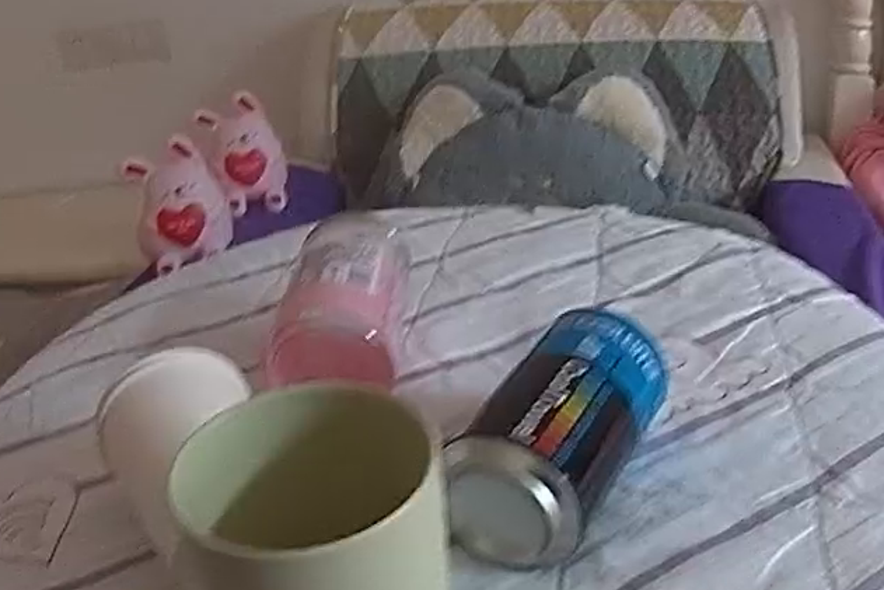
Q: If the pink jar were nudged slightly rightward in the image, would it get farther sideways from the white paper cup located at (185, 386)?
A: yes
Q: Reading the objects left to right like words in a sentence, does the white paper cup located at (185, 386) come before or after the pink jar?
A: before
